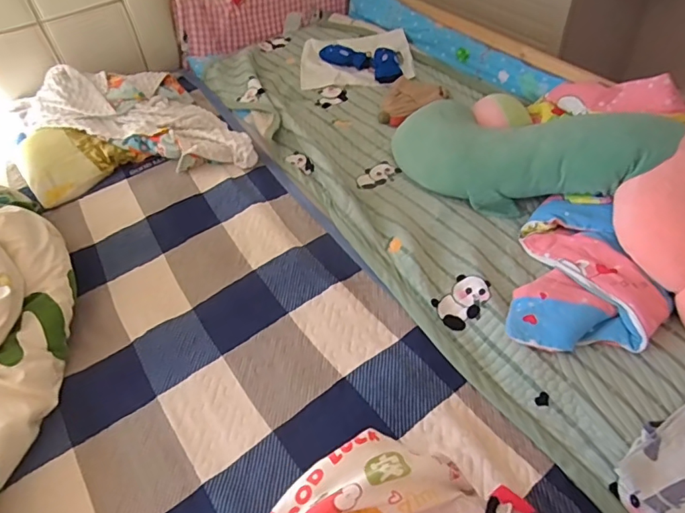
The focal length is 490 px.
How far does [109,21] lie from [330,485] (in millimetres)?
1668

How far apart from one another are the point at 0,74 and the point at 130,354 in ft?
3.675

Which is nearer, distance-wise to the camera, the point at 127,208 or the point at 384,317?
the point at 384,317

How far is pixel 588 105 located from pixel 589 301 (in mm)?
575

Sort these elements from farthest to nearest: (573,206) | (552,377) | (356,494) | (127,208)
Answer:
(127,208) > (573,206) > (552,377) > (356,494)

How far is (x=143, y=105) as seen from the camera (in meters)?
1.456

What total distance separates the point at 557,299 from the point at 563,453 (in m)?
0.274

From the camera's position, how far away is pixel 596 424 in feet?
2.560

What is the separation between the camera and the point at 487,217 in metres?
1.145

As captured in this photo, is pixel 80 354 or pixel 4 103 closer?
pixel 80 354

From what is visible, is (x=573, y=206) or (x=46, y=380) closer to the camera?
(x=46, y=380)

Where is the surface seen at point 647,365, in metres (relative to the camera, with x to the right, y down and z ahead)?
(0.528, 0.189, 0.850)

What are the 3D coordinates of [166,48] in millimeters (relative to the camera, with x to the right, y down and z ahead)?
(-611, -722, 1701)

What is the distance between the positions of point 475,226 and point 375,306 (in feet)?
1.032

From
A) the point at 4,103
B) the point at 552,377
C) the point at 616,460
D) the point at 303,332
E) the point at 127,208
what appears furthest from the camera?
the point at 4,103

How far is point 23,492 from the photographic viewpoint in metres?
0.781

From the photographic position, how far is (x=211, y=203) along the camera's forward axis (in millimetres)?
1252

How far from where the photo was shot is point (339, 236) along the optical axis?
112.8 centimetres

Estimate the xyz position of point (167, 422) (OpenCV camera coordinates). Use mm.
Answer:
(-304, 288, 853)

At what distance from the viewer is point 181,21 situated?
167.5 centimetres

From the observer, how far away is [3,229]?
3.199 feet

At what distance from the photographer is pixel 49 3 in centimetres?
147.3

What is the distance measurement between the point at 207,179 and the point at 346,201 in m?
0.411
